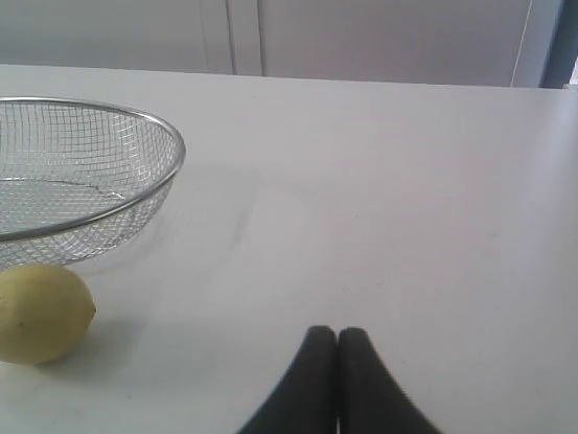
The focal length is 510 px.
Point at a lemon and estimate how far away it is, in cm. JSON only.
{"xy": [47, 309], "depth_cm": 28.8}
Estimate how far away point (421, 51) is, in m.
1.07
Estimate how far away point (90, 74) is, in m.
0.71
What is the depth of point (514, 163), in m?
0.54
